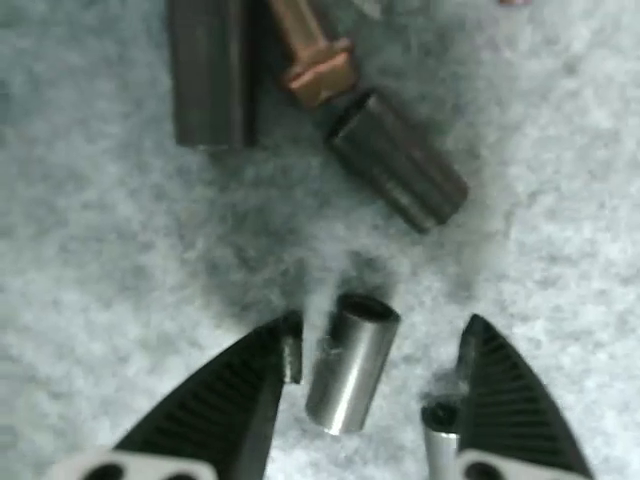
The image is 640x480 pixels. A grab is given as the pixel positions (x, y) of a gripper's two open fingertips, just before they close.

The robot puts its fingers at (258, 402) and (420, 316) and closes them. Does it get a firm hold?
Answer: No

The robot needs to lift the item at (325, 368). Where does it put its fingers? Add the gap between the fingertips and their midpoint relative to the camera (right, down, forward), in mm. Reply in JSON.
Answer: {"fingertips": [[282, 342], [411, 374]], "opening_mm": 40, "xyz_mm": [5, 33, 126]}

